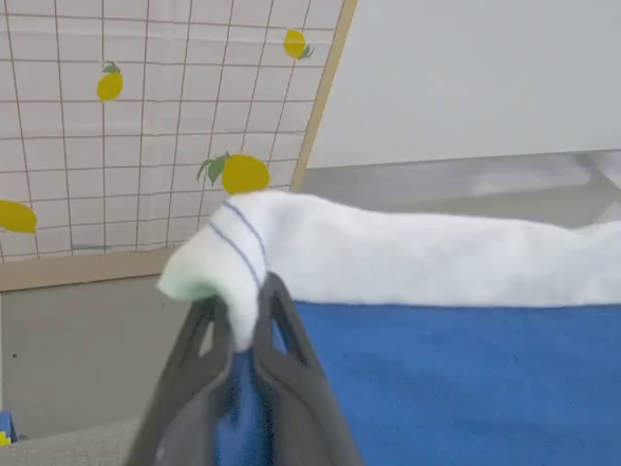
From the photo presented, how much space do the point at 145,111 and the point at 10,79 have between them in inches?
6.43

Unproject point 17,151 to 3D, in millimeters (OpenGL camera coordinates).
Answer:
(-366, 104, -605)

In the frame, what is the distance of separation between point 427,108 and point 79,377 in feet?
2.803

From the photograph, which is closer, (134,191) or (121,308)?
(134,191)

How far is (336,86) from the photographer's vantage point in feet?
3.260

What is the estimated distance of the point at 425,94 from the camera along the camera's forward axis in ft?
3.629

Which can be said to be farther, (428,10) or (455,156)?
(455,156)

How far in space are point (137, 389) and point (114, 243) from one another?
0.227m

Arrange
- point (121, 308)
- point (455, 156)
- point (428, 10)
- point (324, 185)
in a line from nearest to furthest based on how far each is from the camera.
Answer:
point (121, 308) < point (428, 10) < point (324, 185) < point (455, 156)

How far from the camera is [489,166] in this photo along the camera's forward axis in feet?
4.700

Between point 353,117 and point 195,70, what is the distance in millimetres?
479

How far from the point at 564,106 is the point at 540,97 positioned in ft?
0.326

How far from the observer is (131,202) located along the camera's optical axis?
73.4cm

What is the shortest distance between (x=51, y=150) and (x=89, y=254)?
200 mm

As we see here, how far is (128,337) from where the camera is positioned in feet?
2.513

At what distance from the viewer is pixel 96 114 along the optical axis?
62.1 cm

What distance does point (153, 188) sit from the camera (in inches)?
28.92

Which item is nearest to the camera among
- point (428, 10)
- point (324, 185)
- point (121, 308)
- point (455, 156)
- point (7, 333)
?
point (7, 333)

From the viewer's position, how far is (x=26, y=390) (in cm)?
65.9

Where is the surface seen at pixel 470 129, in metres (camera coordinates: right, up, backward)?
(0.347, 0.231, -1.241)

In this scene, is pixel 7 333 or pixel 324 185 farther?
pixel 324 185

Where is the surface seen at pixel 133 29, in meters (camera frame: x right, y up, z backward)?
(-0.201, 0.233, -0.574)

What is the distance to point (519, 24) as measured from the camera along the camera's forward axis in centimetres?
109.0
